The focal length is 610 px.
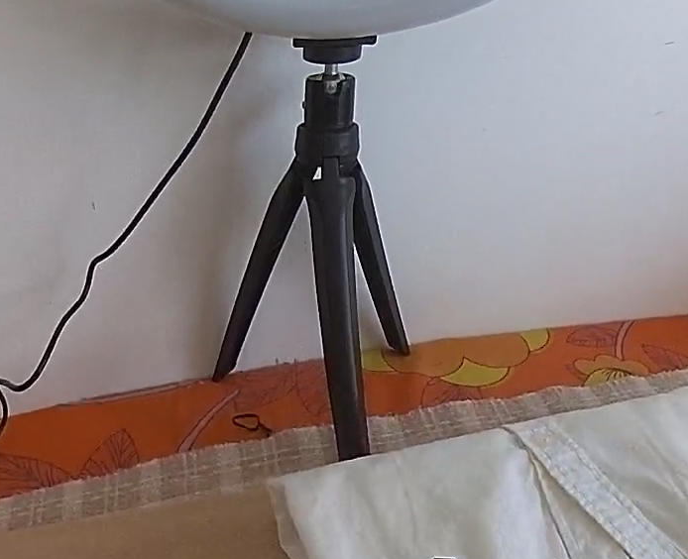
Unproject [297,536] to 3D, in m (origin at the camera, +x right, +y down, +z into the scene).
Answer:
(-0.023, 0.104, 0.239)

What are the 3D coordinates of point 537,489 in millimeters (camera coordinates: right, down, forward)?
(85, 93, 251)

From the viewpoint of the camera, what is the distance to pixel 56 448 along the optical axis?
1.098 feet

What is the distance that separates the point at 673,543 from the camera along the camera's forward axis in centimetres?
21.5

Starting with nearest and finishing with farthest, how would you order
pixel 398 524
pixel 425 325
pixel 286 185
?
1. pixel 398 524
2. pixel 286 185
3. pixel 425 325

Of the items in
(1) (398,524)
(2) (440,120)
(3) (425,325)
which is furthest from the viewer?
(3) (425,325)

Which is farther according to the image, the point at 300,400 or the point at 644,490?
the point at 300,400

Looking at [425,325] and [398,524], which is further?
[425,325]

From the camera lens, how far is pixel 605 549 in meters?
0.22

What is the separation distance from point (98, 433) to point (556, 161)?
1.103ft

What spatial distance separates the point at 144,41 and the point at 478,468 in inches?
10.70

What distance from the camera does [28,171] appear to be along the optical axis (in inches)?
11.91

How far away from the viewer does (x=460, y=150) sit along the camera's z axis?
0.36 m

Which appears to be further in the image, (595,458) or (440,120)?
(440,120)

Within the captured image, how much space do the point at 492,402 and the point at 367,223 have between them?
0.433 feet

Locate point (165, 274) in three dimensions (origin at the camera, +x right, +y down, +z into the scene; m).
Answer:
(-0.107, -0.007, 0.354)

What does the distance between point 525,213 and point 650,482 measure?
20.7 cm

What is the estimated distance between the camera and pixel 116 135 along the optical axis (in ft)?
1.01

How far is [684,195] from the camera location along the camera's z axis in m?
0.42

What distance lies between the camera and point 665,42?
354 millimetres

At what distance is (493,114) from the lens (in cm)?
35.8

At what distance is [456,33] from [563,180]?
13.1 cm

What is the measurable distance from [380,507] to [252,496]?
7.7 cm
